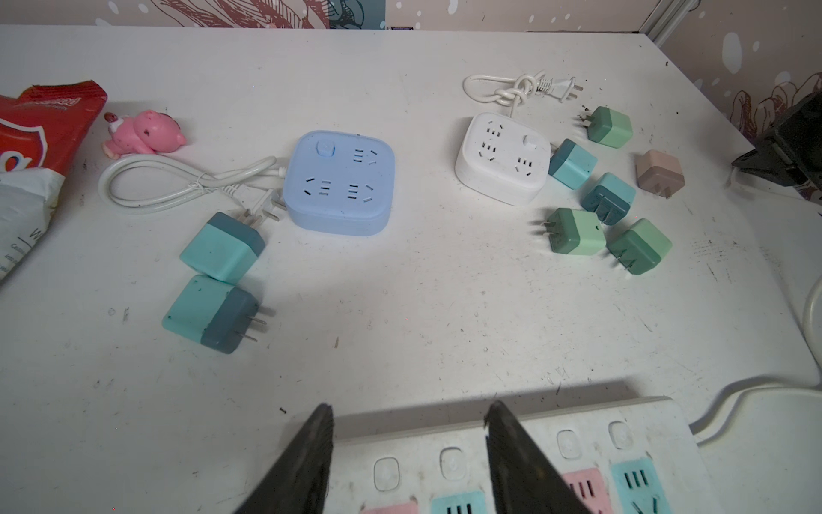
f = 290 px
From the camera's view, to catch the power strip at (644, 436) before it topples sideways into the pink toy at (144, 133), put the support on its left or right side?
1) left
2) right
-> 1)
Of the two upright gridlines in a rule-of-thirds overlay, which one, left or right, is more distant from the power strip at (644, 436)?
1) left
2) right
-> 1)
